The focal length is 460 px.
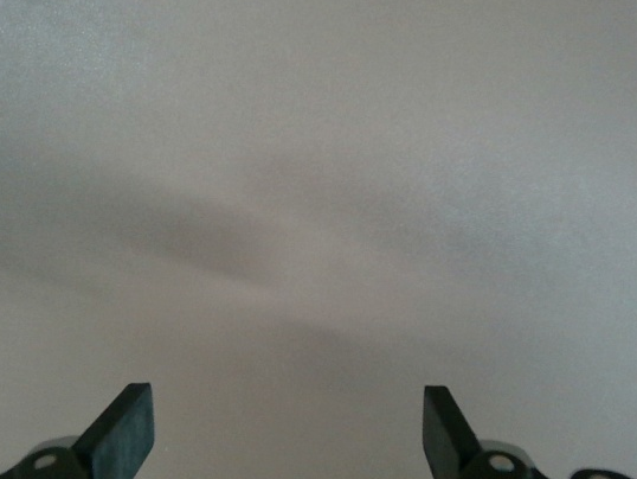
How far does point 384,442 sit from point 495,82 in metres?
0.22

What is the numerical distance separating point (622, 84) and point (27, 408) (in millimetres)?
367

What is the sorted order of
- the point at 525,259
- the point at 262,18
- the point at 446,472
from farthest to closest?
the point at 525,259 > the point at 262,18 > the point at 446,472

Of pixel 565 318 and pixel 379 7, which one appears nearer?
pixel 379 7

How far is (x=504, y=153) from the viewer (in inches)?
9.60

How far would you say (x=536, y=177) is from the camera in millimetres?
249

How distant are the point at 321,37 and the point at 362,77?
28 millimetres

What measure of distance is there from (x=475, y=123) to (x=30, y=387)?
0.28 metres

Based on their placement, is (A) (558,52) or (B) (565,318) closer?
(A) (558,52)

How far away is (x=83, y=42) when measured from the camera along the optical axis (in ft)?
0.69

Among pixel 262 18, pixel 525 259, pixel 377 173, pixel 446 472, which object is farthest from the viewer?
pixel 525 259

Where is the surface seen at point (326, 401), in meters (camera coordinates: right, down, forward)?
(0.004, 0.095, 0.269)

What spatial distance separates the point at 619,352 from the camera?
28.3 centimetres

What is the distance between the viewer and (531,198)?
25.2 cm

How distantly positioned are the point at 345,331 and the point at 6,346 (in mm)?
182

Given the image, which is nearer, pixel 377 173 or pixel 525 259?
pixel 377 173

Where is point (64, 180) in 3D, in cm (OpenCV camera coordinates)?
(-12.5, -2.9, 22.4)

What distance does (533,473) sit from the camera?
0.342ft

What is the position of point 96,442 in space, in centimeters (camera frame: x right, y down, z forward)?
(-5.6, 5.1, 11.5)

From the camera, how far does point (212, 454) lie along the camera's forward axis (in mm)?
270

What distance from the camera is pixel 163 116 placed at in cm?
22.1

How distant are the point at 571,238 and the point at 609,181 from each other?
0.04 meters

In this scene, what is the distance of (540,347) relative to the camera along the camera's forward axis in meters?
0.28
